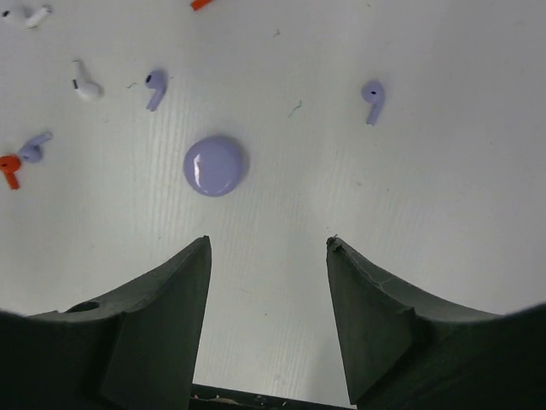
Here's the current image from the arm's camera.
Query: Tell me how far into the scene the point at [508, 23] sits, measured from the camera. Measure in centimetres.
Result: 24.7 centimetres.
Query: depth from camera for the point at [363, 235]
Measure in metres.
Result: 0.305 metres.
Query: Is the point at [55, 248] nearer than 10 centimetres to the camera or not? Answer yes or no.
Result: No.
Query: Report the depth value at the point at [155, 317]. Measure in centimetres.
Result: 7.6 centimetres.
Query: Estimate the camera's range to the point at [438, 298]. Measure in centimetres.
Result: 8.6 centimetres.
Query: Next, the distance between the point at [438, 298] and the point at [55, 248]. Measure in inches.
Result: 13.9 inches.
